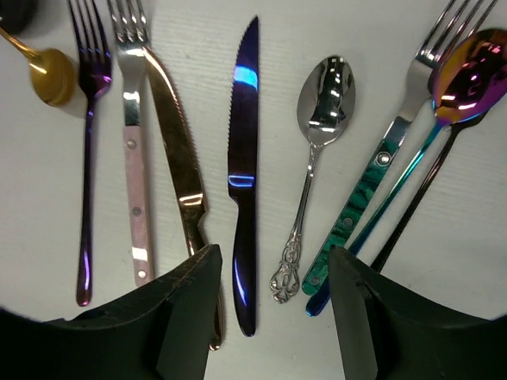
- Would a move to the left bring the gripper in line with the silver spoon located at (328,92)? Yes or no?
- No.
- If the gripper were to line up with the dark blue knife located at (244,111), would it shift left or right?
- It's left for the dark blue knife located at (244,111).
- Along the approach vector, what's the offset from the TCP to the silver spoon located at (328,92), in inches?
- The silver spoon located at (328,92) is 3.9 in ahead.
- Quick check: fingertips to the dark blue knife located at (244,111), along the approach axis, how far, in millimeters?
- About 111 mm.
